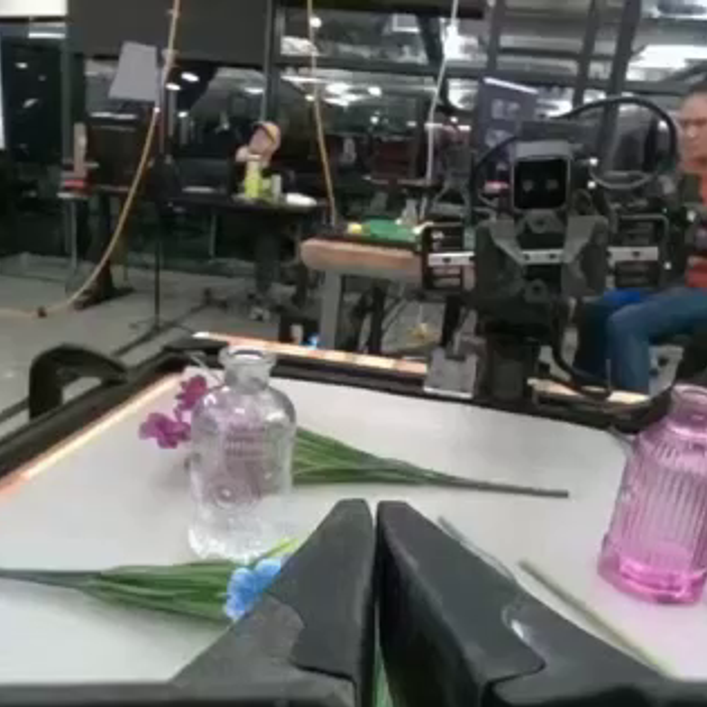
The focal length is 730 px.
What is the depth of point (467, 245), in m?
0.587
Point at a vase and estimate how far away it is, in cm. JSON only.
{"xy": [674, 492], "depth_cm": 43.4}
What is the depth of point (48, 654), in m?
0.365
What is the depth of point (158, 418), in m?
0.605
